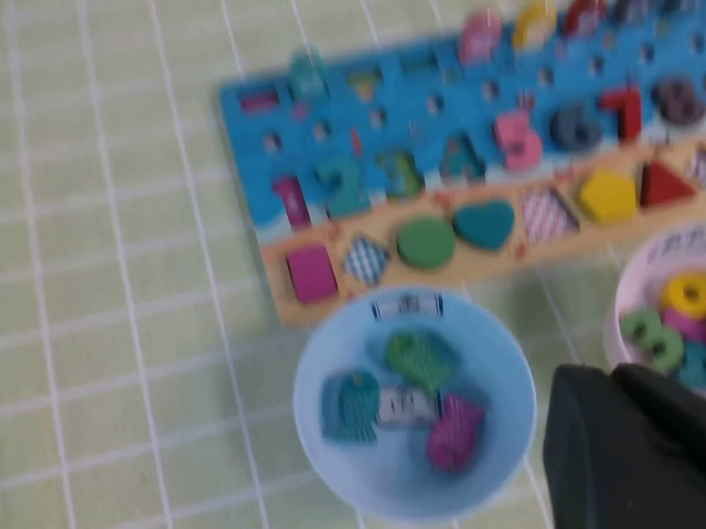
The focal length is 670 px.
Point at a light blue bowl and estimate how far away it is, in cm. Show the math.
Location: (386, 478)
Opposite edges: (293, 405), (535, 405)
Apparent size = 535 - 293 = 242 px
Real size ≈ 11.9 cm
Distance from the camera = focal length · real size / apparent size = 670 · 11.9 / 242 = 32.9 cm
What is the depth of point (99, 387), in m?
0.37
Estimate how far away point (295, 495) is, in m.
0.35
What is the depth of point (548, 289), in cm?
39.9
